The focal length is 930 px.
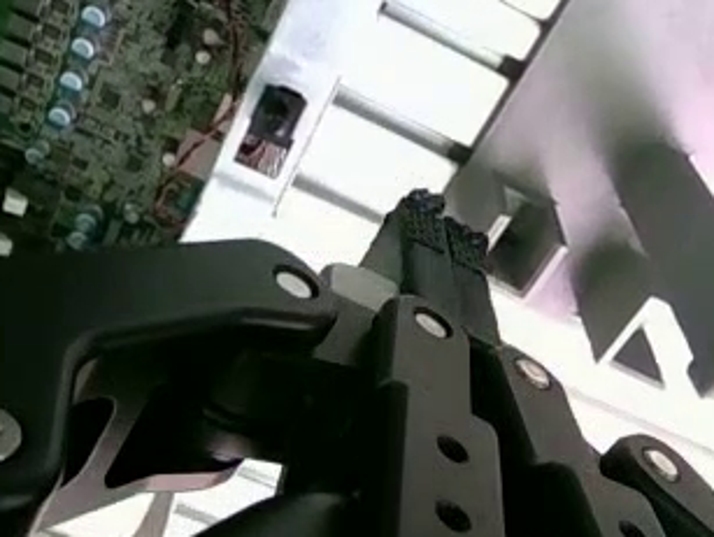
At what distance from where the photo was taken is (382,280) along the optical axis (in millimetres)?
140

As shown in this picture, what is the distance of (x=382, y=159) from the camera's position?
381mm

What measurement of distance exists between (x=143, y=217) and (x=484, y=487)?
11.92 inches

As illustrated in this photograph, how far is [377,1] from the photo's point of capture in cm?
18.2

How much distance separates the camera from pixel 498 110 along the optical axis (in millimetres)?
369

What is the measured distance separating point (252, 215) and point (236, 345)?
10.2 centimetres

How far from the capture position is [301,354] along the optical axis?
0.110 meters

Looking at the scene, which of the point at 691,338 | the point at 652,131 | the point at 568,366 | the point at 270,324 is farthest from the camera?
the point at 568,366

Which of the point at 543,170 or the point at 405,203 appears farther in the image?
the point at 543,170

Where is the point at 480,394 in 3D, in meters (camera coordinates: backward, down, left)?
(-0.124, 0.017, -0.017)

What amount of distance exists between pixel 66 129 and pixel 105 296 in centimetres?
27.8

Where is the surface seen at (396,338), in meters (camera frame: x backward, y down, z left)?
(-0.111, 0.008, -0.005)

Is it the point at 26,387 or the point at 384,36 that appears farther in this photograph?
the point at 384,36

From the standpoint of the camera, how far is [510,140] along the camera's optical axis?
0.370m

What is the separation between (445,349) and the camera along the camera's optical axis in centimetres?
11.5

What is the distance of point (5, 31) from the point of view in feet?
1.107

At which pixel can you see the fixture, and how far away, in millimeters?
(710, 70), 353 millimeters

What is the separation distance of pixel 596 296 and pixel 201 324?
0.318 metres
